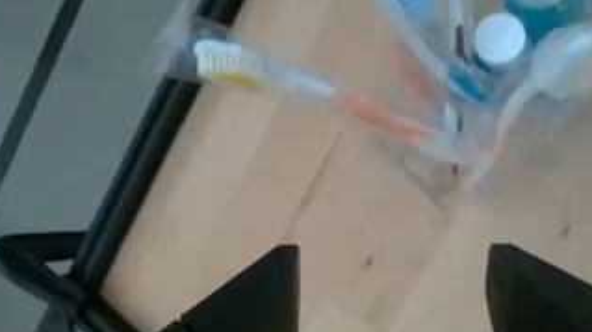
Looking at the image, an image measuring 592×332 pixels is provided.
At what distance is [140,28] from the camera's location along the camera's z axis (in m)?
1.562

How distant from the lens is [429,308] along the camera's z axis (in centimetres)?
35.4

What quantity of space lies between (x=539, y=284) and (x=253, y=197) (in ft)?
1.108

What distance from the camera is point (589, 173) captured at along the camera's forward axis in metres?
0.317

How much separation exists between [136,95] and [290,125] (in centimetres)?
122.6

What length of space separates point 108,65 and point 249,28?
127.5cm

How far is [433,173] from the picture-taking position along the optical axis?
0.358m

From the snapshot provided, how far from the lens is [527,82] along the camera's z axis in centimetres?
26.0

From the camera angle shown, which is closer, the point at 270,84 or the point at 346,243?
the point at 270,84

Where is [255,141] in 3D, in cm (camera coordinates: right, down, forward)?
(-2.7, -1.7, 41.8)

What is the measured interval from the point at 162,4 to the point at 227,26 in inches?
46.47

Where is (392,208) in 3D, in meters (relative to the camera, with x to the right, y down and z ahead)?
(0.060, 0.026, 0.369)

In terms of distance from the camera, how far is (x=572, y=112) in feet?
1.057

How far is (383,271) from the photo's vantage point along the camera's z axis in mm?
369

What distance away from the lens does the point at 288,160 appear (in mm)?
405

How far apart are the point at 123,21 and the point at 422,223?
1.399m

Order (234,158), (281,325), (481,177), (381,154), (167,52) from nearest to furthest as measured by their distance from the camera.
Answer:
(281,325) < (167,52) < (481,177) < (381,154) < (234,158)

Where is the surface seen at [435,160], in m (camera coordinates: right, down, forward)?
(0.084, -0.003, 0.358)

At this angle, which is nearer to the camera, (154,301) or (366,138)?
(366,138)

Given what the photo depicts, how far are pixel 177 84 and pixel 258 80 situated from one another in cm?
19.6

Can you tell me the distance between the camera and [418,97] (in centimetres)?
36.5

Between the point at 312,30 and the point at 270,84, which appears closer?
the point at 270,84

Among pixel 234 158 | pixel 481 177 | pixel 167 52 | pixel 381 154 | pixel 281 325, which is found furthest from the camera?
pixel 234 158
